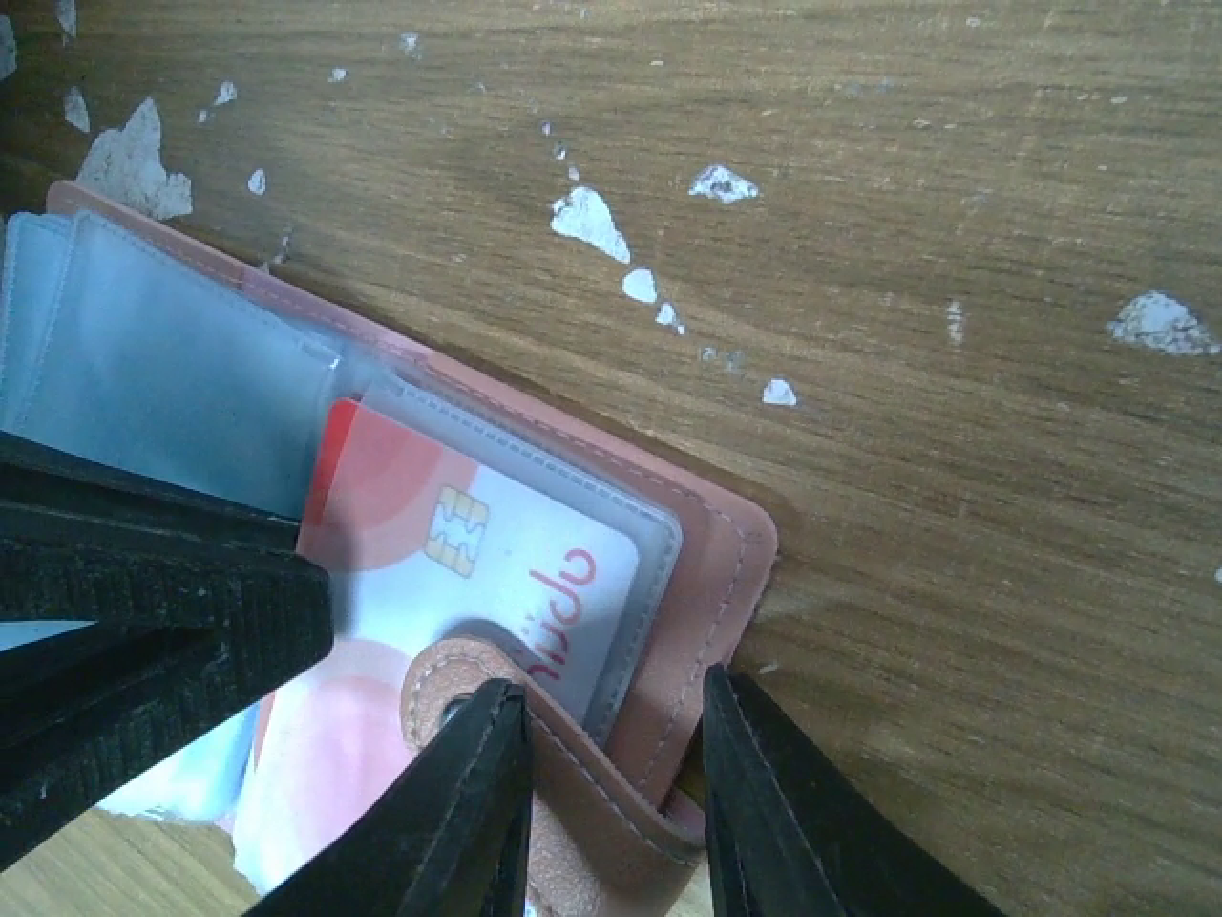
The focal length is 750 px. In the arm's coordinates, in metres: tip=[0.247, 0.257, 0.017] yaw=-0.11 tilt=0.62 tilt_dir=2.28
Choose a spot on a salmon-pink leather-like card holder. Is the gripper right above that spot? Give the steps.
Salmon-pink leather-like card holder: pixel (634, 606)
Where the gripper would land: (617, 718)
Offset right in the picture ~ 0.002 m
Offset up in the picture ~ 0.015 m
Picture right, in the arm's axes = (cos(yaw), sin(yaw)) = (cos(-0.11), sin(-0.11)) = (0.994, -0.110)
Picture up, in the arm's axes = (-sin(yaw), cos(yaw)) = (0.110, 0.994)
Move = offset right * picture right + offset up * picture up = 0.002 * (0.994, -0.110) + 0.015 * (0.110, 0.994) = (0.004, 0.015) m
Target = tip + move = (0.247, 0.257) + (0.004, 0.015) = (0.251, 0.272) m
Length of the move = sqrt(0.004**2 + 0.015**2) = 0.016 m
Lined up (within 0.02 m)? 0.016 < 0.02, so yes
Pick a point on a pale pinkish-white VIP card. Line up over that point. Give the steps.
Pale pinkish-white VIP card: pixel (434, 545)
Where the gripper would land: (617, 718)
Offset right in the picture ~ -0.027 m
Offset up in the picture ~ 0.021 m
Picture right, in the arm's axes = (cos(yaw), sin(yaw)) = (cos(-0.11), sin(-0.11)) = (0.994, -0.110)
Picture up, in the arm's axes = (-sin(yaw), cos(yaw)) = (0.110, 0.994)
Move = offset right * picture right + offset up * picture up = -0.027 * (0.994, -0.110) + 0.021 * (0.110, 0.994) = (-0.025, 0.024) m
Target = tip + move = (0.247, 0.257) + (-0.025, 0.024) = (0.222, 0.281) m
Length of the move = sqrt((-0.025)**2 + 0.024**2) = 0.035 m
Already lined up (within 0.02 m)? 0.035 >= 0.02, so no
